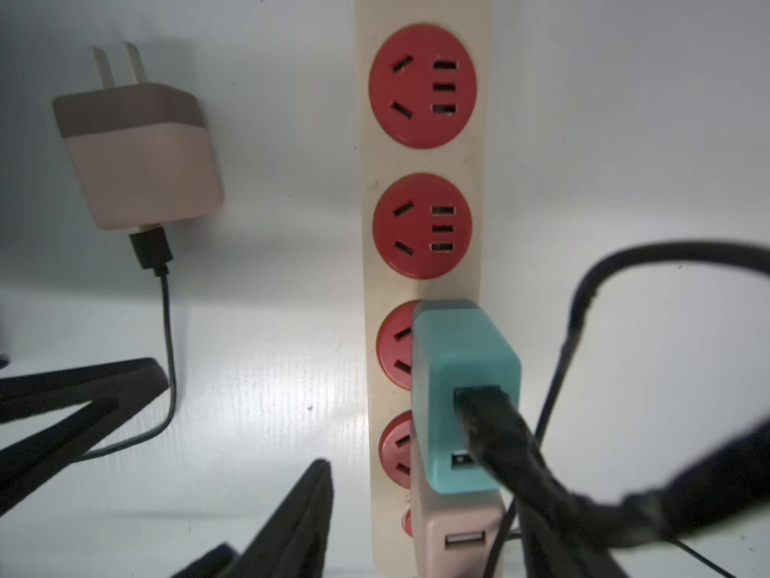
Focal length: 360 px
If horizontal pixel positions are counted from the image's left edge, is the adapter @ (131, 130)'s value smaller or larger than the gripper's?
Answer: Smaller.
Cutting the photo along a vertical line between the power strip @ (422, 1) and the adapter, which half, left or right, would the power strip end up in?
Answer: Right.
